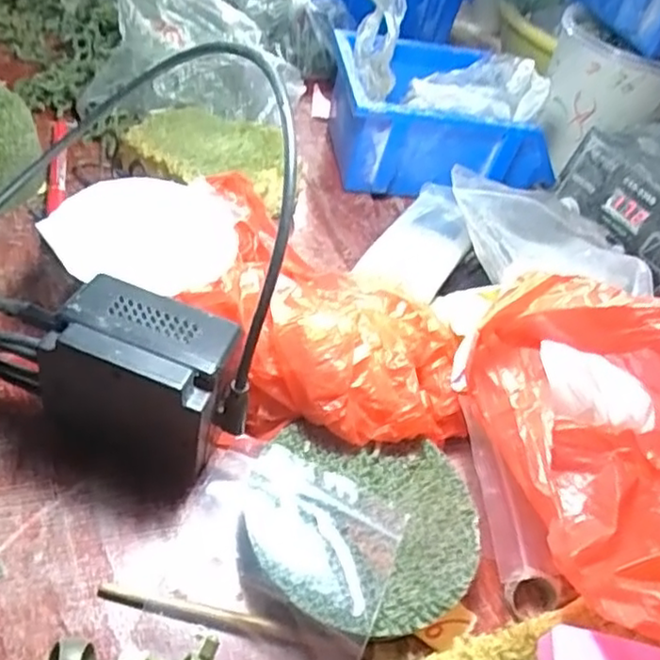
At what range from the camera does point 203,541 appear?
0.30 metres

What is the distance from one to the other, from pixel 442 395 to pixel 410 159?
0.23 m

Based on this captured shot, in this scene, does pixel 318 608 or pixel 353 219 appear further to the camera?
pixel 353 219

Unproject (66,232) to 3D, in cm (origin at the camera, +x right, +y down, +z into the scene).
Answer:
(-14.3, -5.3, 35.7)

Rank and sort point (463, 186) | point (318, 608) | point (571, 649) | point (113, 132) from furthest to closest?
point (113, 132) > point (463, 186) > point (318, 608) > point (571, 649)

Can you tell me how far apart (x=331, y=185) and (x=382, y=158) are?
49 millimetres

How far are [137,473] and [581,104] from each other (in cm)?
46.1

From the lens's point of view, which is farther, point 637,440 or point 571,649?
point 637,440

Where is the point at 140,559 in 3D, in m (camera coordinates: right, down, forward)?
(-0.084, 0.102, 0.293)

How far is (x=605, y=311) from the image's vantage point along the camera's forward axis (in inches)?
11.20

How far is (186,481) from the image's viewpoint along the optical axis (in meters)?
0.31

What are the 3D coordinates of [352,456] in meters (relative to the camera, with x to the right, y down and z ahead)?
(0.011, 0.062, 0.330)

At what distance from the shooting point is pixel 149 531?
30.5 cm

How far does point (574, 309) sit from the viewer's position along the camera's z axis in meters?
0.29

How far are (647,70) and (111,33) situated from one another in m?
0.42

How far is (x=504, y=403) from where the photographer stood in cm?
31.2

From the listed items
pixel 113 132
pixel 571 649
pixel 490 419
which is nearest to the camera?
pixel 571 649

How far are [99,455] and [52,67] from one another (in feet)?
1.18

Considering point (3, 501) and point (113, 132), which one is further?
point (113, 132)

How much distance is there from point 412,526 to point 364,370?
0.250 ft

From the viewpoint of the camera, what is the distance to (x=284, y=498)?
0.31 meters

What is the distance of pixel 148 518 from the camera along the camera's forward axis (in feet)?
1.01

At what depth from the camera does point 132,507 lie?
31.0cm
